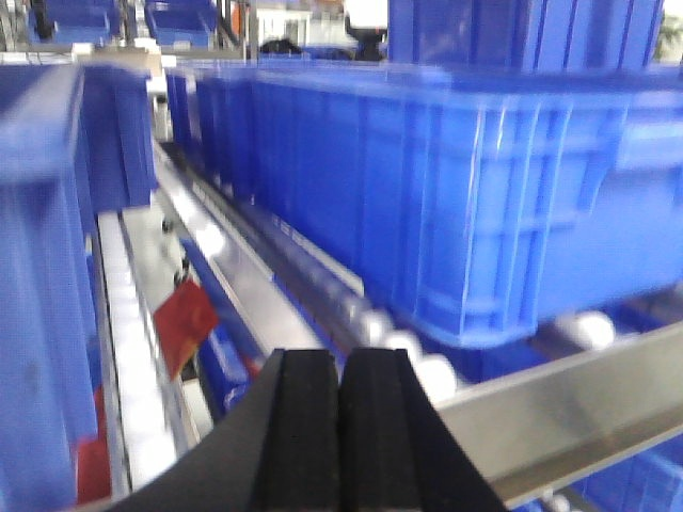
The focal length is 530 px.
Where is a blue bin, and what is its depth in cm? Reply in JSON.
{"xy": [515, 34], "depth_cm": 85.5}
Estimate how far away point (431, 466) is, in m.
0.074
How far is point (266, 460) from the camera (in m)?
0.076
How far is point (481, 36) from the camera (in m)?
0.887
